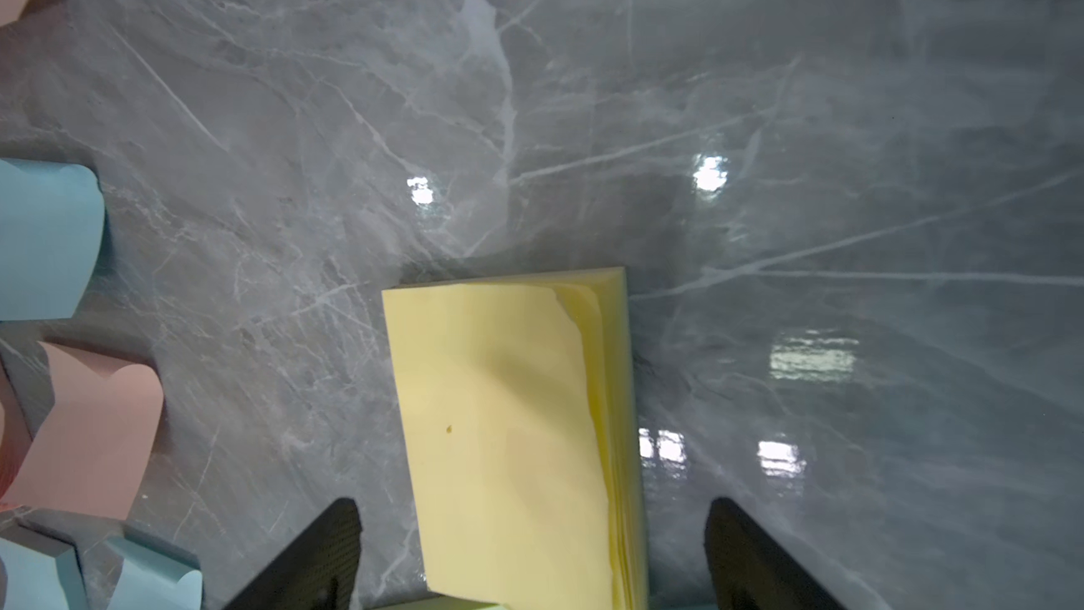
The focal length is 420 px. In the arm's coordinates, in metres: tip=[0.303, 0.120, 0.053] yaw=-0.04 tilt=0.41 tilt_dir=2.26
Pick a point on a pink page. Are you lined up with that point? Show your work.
Pink page: at (91, 450)
Where the gripper would land: (557, 468)
Error right in the picture ≈ -0.220 m
Error up in the picture ≈ -0.039 m (measured in the arm's xy plane; from this camera angle, the point appears above the landing spot)
Picture right, in the arm's axes = (cos(yaw), sin(yaw)) = (cos(-0.04), sin(-0.04)) = (0.999, -0.040)
Picture up, in the arm's axes = (-sin(yaw), cos(yaw)) = (0.040, 0.999)
Move = error right * picture right + error up * picture up = -0.220 * (0.999, -0.040) + (-0.039) * (0.040, 0.999) = (-0.221, -0.030) m
New position = tip + move = (0.303, 0.120) + (-0.221, -0.030) = (0.082, 0.090) m
Distance to move = sqrt((-0.221)^2 + (-0.030)^2) = 0.223 m
Lined up (within 0.02 m)? 0.223 >= 0.02, so no
